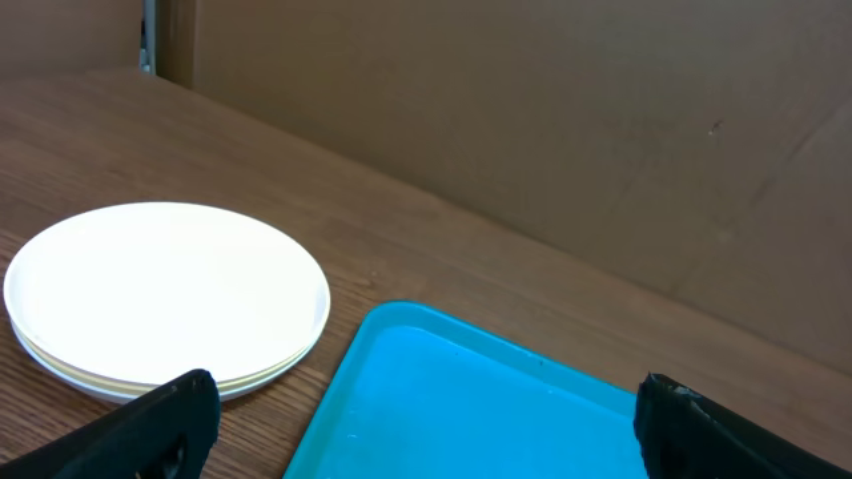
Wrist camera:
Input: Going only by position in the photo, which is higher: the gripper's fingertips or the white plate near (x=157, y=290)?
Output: The white plate near (x=157, y=290)
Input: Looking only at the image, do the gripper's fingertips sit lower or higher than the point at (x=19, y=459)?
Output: Higher
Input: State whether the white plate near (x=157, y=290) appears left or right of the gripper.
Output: Left
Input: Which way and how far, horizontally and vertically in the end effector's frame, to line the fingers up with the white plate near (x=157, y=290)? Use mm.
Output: 184 mm to the left / 87 mm down
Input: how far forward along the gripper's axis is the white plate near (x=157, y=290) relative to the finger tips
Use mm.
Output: Roughly 176 mm
